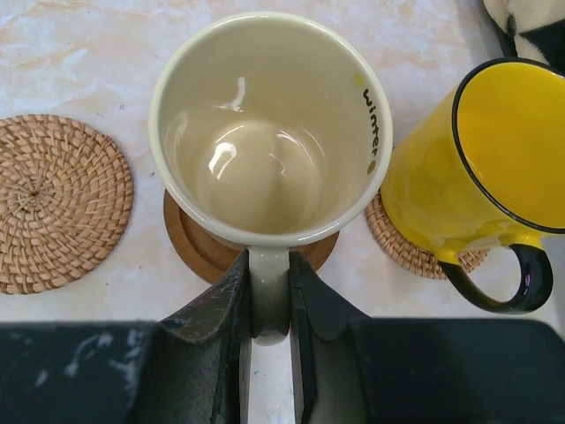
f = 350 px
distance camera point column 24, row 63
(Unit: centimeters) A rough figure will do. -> Around 22 centimeters.
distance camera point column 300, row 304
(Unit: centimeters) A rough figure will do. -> Around 10 centimeters.
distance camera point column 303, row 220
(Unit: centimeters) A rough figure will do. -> Around 16 centimeters.
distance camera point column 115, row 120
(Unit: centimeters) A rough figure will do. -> Around 22 centimeters.
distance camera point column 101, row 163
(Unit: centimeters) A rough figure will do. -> Around 21 centimeters.
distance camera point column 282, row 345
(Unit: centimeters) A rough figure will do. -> Around 20 centimeters.
